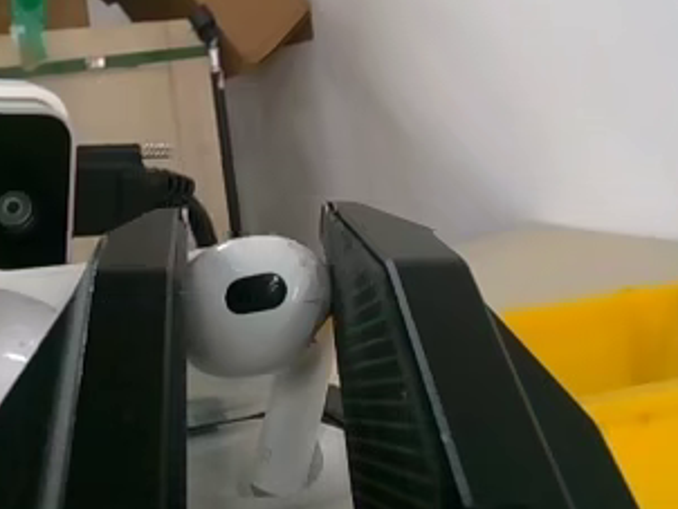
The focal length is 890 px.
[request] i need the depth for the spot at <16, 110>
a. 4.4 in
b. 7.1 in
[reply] b
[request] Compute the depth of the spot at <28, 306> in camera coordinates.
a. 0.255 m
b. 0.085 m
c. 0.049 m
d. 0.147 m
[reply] d
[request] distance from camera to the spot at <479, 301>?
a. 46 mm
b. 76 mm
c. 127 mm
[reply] b
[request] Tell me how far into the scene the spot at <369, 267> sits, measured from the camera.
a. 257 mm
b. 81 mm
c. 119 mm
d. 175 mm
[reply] b
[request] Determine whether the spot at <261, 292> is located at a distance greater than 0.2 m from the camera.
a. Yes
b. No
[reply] b
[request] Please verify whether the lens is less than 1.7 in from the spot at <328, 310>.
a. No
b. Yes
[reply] a
